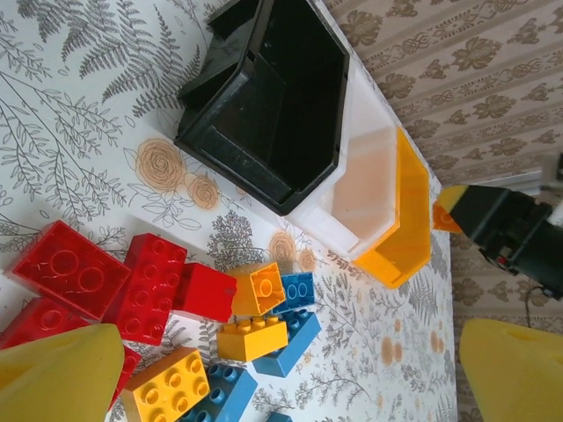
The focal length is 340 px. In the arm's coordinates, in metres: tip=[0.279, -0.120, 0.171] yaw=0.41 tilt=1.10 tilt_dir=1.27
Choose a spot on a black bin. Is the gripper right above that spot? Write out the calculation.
Black bin: at (273, 97)
Spot straight below the gripper: (66, 327)
Error right in the image ≈ 0.161 m
Error up in the image ≈ 0.229 m
Image right, in the arm's axes = (cos(yaw), sin(yaw)) = (cos(0.41), sin(0.41)) = (0.917, 0.399)
Image up, in the arm's axes = (-sin(yaw), cos(yaw)) = (-0.399, 0.917)
Move = error right · image right + error up · image up = 0.161 · (0.917, 0.399) + 0.229 · (-0.399, 0.917) = (0.056, 0.274) m
New position = tip + move = (0.279, -0.120) + (0.056, 0.274) = (0.335, 0.154) m
Distance to move = √(0.056² + 0.274²) = 0.280 m
Lined up (within 0.02 m)? 0.280 ≥ 0.02, so no
